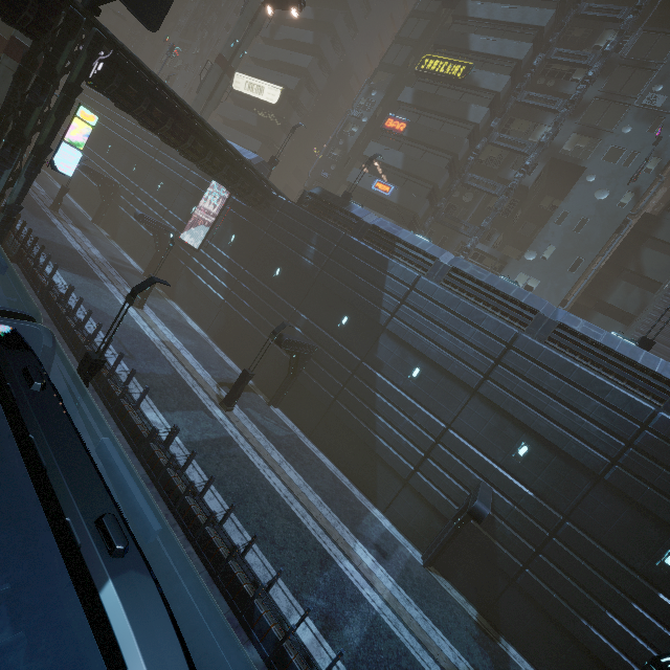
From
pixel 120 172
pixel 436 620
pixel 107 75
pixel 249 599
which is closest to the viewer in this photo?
pixel 249 599

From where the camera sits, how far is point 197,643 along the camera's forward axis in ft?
26.0

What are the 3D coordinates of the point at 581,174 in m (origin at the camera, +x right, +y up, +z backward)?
(21.03, 13.71, -28.58)

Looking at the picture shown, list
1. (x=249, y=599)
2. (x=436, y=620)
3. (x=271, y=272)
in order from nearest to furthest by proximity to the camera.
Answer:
(x=249, y=599), (x=436, y=620), (x=271, y=272)

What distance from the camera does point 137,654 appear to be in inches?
115

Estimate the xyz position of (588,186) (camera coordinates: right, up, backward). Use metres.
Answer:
(20.66, 12.06, -27.27)

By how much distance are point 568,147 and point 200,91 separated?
36725mm

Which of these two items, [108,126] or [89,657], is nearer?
[89,657]

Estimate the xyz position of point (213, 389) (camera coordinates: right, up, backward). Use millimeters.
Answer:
(-6957, -3135, -19109)

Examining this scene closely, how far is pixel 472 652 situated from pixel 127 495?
1525 centimetres

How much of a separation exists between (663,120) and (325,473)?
36160 mm

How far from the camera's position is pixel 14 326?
6.36 m

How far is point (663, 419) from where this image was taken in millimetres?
13711

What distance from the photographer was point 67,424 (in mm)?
4496

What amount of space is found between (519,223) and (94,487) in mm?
38443

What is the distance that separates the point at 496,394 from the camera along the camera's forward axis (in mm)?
16516

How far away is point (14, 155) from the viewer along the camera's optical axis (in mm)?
14422

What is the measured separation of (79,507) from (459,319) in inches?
680

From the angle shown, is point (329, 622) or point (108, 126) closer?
point (329, 622)

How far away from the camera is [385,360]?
19500 millimetres

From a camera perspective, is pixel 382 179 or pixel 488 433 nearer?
pixel 488 433

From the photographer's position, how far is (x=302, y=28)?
4559 centimetres

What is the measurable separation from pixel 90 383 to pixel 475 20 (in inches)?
1673
